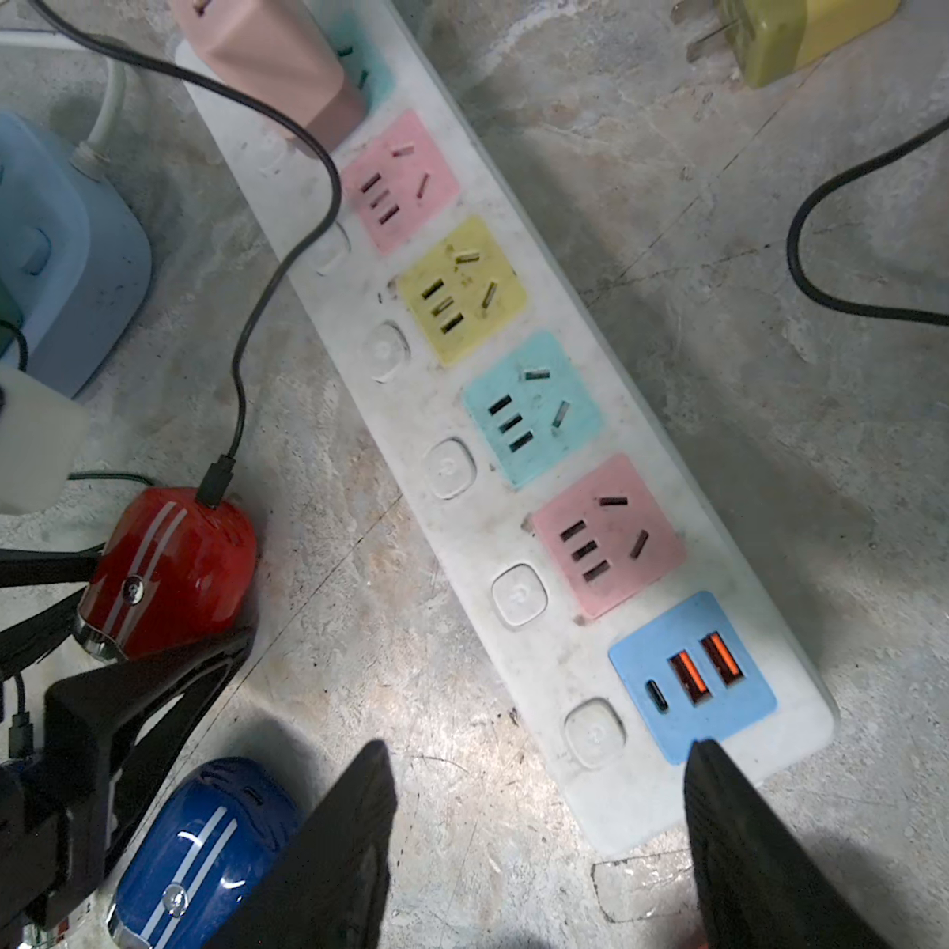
If this photo were flipped upside down, would the white power strip appear below the blue socket block at [687, 670]?
A: no B: yes
B
To bring the pink adapter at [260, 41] within the gripper's grasp, should the gripper travel toward the camera image's right side?
A: no B: yes
A
If I tell someone standing where the camera is to look right of the blue socket block at [687, 670] to find the pink adapter, is that correct advice?
A: yes B: no
B
To reach the white power strip starting at the blue socket block at [687, 670], which would be the wrong way to move in the image, left or right?
A: right B: left
A
